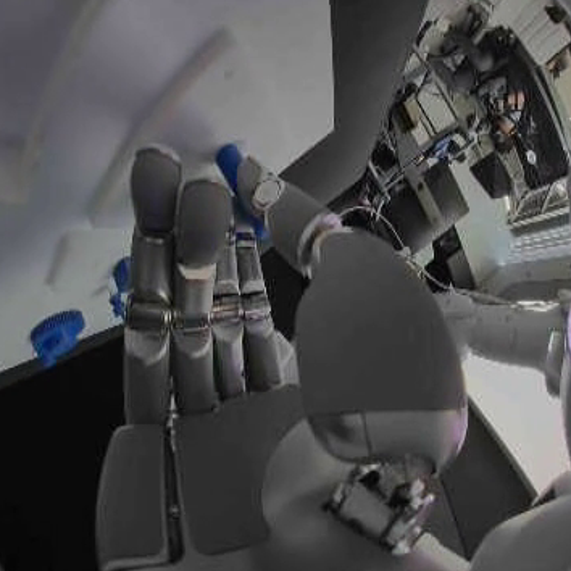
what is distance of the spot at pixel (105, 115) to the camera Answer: 5.7 centimetres
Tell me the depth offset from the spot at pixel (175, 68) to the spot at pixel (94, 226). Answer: 3.8 centimetres
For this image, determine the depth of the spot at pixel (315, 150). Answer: 22.9 centimetres
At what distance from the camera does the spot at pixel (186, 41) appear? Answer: 5.4 centimetres
